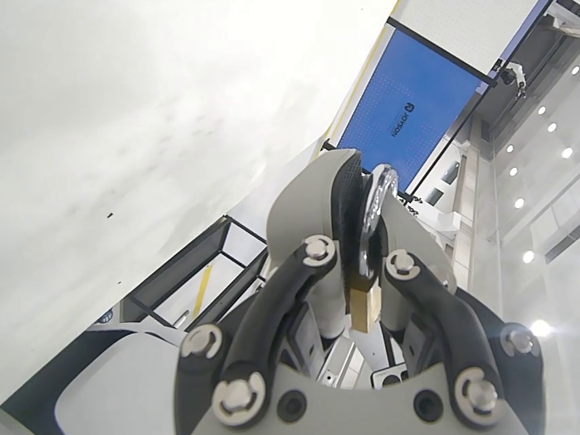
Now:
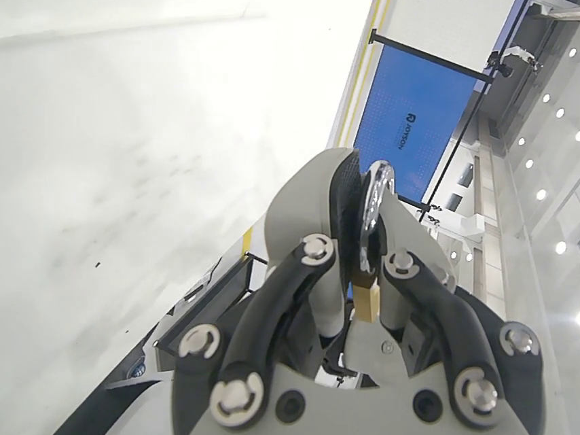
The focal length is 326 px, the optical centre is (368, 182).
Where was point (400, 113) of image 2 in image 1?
[399, 101]
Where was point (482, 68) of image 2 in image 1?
[487, 71]
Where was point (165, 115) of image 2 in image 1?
[201, 74]
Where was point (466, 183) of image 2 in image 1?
[449, 180]
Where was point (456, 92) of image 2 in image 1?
[457, 89]
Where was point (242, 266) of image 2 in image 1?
[218, 227]
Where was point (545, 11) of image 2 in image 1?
[556, 24]
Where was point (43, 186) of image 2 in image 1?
[76, 131]
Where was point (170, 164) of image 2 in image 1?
[195, 124]
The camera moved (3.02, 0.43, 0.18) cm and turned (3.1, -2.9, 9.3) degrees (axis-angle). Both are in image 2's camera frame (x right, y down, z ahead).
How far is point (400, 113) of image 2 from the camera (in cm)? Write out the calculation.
Match in image 1: (399, 101)
Lens distortion: small
With the camera's turn undone = (399, 101) rotated by (-3.1, 2.9, -9.3) degrees = (403, 114)
Parallax in x = 403 − 400 = 3 px, too small to triangulate
Depth ≈ 322.4 cm
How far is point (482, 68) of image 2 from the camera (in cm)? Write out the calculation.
Match in image 1: (487, 71)
Lens distortion: small
With the camera's turn undone = (487, 71) rotated by (-3.1, 2.9, -9.3) degrees = (485, 69)
Parallax in x = 485 − 482 = 3 px, too small to triangulate
Depth ≈ 278.5 cm
